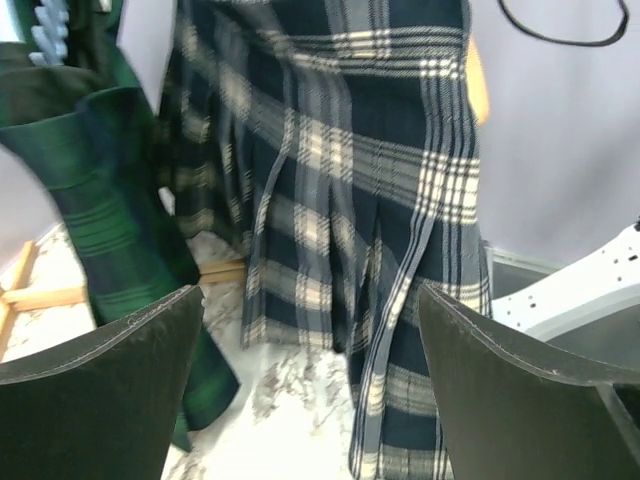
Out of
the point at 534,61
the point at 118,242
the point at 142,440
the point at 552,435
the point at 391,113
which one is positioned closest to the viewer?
the point at 552,435

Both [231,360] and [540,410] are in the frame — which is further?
[231,360]

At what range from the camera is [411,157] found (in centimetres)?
25.1

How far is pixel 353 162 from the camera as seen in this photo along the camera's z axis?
29.1 cm

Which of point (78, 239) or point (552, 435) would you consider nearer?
point (552, 435)

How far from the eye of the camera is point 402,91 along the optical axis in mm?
240

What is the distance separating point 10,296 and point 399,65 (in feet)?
2.186

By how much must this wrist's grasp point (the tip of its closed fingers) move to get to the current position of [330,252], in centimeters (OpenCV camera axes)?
(1.4, -1.2, 21.3)

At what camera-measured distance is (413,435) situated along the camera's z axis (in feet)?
1.028

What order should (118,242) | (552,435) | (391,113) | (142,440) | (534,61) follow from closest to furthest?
(552,435)
(142,440)
(391,113)
(118,242)
(534,61)

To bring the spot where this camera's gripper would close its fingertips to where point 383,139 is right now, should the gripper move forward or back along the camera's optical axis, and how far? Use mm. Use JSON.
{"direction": "forward", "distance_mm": 116}

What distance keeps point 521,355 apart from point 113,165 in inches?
11.21

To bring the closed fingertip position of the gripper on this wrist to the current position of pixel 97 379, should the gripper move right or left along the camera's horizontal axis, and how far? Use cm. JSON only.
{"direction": "left", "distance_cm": 4.1}

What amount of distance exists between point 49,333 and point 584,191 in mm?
882

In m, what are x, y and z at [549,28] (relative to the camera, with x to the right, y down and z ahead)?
(0.296, -0.282, 0.504)

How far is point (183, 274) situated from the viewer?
0.588 m

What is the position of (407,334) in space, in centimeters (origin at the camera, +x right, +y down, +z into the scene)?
(6.2, 6.5, 28.5)

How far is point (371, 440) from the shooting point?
1.044 ft

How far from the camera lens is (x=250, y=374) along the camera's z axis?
0.578m

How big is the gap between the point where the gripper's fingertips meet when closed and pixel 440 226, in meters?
0.130

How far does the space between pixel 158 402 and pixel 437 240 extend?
0.190 meters

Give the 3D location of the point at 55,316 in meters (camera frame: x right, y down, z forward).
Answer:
(-0.430, 0.115, 0.623)

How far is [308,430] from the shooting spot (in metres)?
0.529

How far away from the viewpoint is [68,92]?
24.4 centimetres

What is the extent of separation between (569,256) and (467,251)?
0.608 metres

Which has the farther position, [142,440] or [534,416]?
[142,440]
